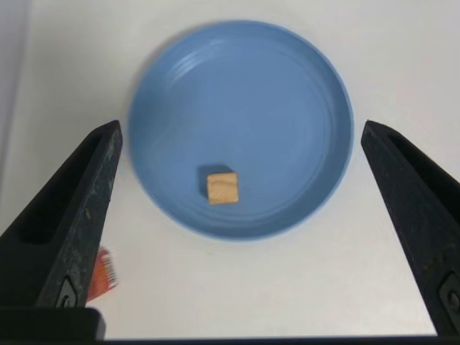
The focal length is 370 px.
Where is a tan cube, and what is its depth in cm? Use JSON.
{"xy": [222, 192], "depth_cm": 31.5}
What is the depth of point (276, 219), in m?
0.32
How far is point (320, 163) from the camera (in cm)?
33.2
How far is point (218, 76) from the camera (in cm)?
36.1
